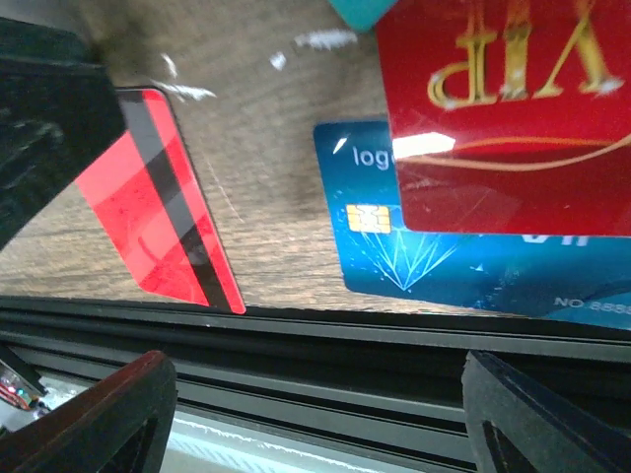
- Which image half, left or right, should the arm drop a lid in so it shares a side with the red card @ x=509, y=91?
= right
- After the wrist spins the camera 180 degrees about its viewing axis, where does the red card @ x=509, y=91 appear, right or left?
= left
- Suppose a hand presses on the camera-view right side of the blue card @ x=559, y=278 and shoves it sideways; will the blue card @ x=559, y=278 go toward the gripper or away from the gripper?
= toward the gripper
